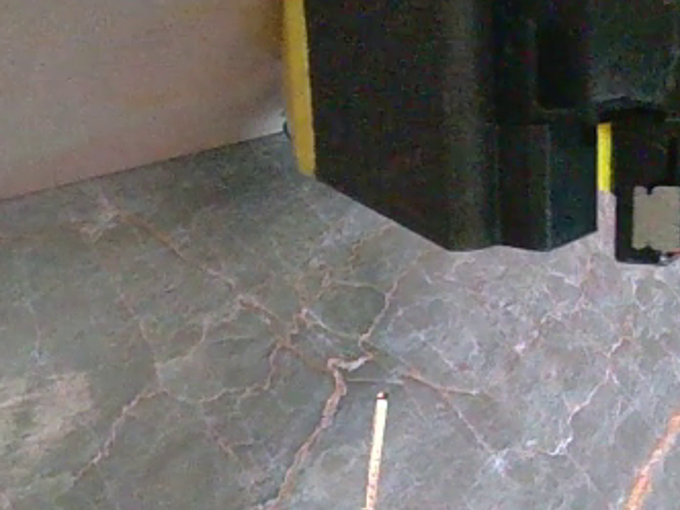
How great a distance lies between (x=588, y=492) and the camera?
22.8cm

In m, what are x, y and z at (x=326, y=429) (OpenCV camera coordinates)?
(-0.003, 0.042, 0.191)

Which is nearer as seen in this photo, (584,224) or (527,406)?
(584,224)

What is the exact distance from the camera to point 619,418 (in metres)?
0.25

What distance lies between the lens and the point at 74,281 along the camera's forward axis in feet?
0.57

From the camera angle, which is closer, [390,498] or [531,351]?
[390,498]

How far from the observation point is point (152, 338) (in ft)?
0.59

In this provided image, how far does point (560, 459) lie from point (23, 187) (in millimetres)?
160

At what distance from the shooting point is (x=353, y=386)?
0.660ft

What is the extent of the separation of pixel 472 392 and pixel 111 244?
0.10 metres

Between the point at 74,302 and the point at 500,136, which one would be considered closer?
the point at 500,136

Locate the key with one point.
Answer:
(371,474)

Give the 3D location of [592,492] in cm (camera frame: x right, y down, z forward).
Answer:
(7.3, 6.9, 22.8)

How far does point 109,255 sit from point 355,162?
0.07 m

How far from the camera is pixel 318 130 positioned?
149 millimetres

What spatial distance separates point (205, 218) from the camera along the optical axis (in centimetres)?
20.1

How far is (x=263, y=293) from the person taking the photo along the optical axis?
20.0cm

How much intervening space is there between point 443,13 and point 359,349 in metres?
0.10
